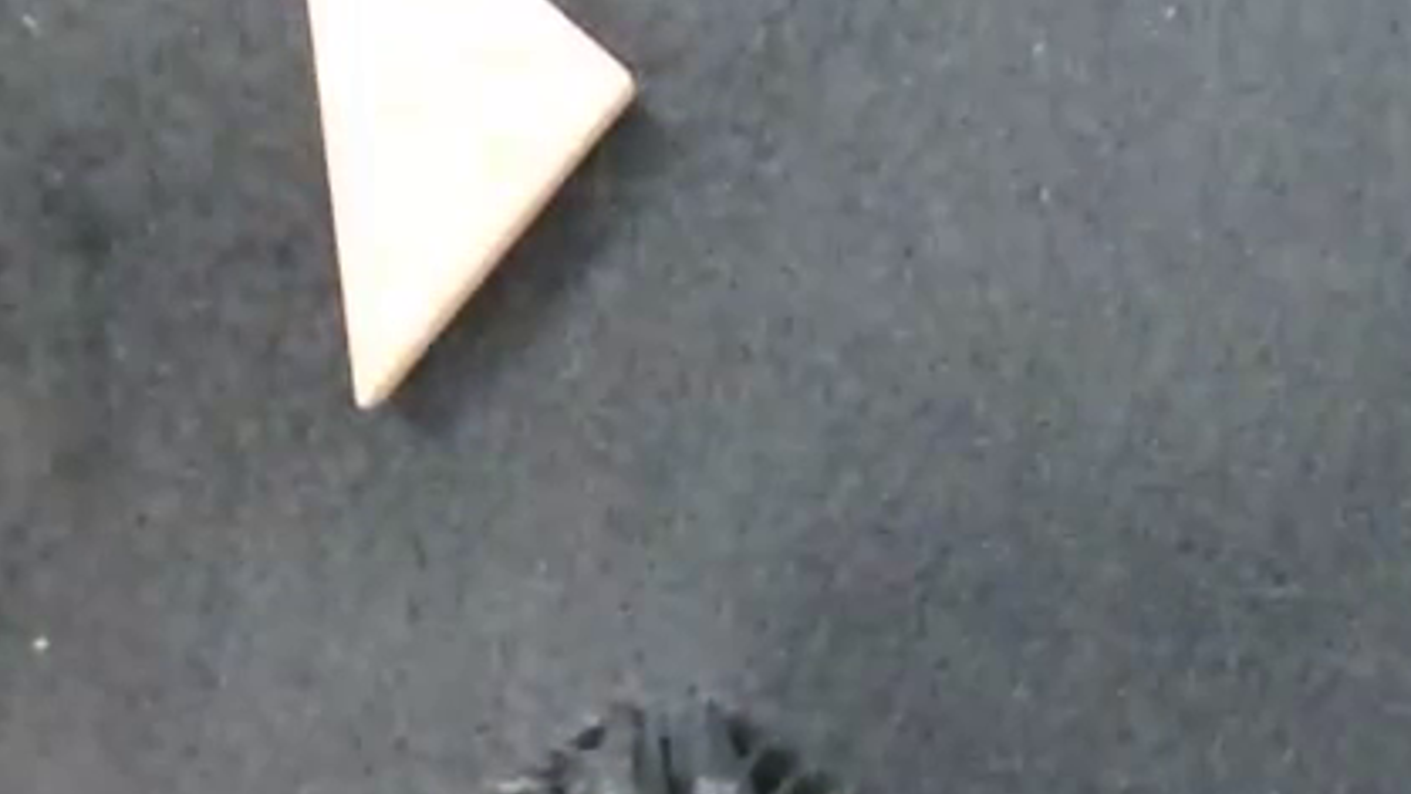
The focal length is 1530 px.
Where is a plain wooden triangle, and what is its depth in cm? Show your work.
Pixel: (420, 89)
Edge pixels: (319, 92), (611, 57)
Size in the image = √((611 − 319)² + (92 − 57)²) = 294 px
True size ≈ 2.3 cm
Depth = focal length × true size ÷ size in the image = 1530 × 2.3 ÷ 294 = 12.0 cm
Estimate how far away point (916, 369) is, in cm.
13.4
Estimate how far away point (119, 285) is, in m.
0.130
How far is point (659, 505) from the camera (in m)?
0.135
